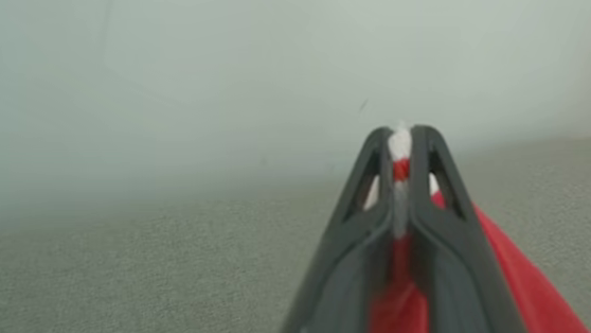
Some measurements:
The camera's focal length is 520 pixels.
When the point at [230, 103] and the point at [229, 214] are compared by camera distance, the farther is the point at [230, 103].
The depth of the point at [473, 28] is sixty-two centimetres.
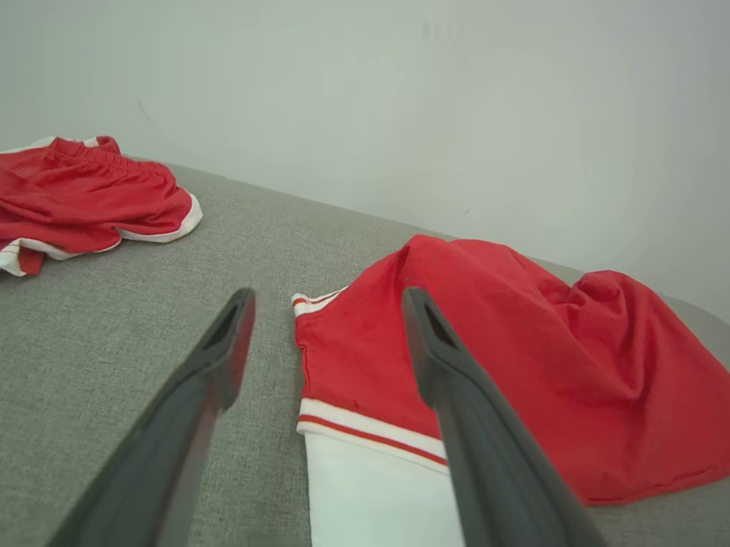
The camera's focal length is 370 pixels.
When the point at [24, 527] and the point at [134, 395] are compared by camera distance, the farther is the point at [134, 395].
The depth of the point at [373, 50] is fifty-three centimetres.
